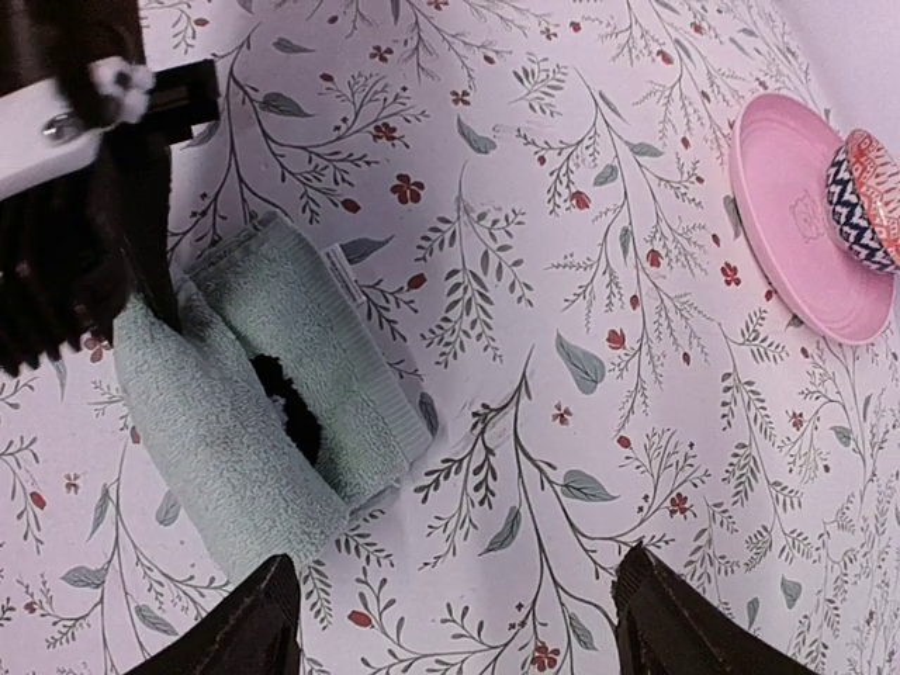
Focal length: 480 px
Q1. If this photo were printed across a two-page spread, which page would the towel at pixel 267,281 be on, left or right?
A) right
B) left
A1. B

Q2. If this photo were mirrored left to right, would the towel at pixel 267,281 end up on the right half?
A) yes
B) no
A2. A

